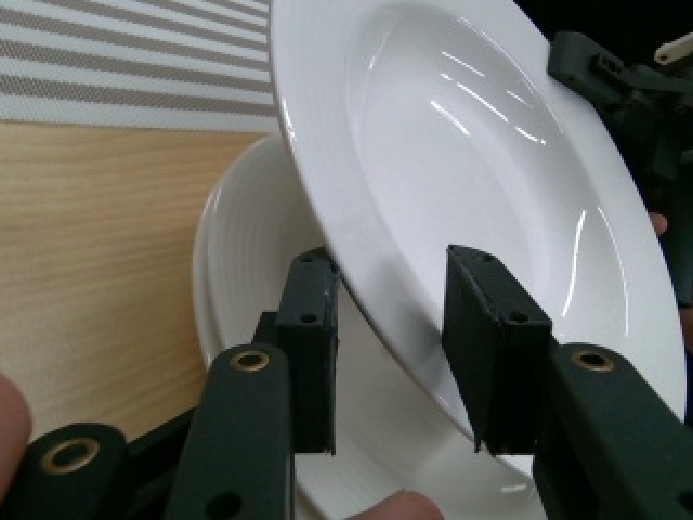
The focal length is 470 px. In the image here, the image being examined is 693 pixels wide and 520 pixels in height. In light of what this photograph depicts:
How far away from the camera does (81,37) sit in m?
0.232

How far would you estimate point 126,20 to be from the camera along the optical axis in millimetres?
263

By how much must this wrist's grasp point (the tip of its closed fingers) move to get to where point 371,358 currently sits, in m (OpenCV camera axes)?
(0.001, 0.038, 0.104)

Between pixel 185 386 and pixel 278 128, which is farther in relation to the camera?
pixel 278 128

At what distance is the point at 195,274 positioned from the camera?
0.192 metres

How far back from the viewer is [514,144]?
22.2cm

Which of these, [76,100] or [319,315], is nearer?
[319,315]

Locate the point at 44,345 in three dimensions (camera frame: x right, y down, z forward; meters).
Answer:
(-0.092, 0.026, 0.144)

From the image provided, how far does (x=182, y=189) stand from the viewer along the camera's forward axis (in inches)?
8.47

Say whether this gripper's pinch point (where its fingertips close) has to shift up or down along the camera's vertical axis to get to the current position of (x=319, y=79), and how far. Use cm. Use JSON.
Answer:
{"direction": "up", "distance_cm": 5.5}

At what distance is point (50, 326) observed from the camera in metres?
0.148

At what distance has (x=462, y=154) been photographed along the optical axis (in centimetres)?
20.6

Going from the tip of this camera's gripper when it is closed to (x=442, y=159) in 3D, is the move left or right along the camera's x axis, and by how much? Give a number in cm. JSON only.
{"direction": "right", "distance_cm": 3.0}

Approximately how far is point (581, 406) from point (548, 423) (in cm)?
1.2

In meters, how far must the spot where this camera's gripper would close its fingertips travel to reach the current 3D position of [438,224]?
0.077

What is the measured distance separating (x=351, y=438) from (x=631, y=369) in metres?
0.138

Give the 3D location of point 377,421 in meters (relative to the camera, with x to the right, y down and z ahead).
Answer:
(0.013, 0.068, 0.199)

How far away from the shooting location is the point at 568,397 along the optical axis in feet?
0.206

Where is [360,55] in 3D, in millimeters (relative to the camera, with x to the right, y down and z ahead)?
(5, -73, 167)

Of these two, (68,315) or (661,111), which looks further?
(661,111)

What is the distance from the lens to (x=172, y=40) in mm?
278

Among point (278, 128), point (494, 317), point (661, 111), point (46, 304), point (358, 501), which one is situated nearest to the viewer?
point (494, 317)

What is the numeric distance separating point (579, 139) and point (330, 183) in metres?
0.174

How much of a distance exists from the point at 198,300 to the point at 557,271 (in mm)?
159

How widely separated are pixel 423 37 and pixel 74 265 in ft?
0.526

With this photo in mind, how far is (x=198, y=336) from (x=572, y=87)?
21.0 cm

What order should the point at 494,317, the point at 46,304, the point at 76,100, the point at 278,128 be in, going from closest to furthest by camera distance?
the point at 494,317 → the point at 46,304 → the point at 76,100 → the point at 278,128
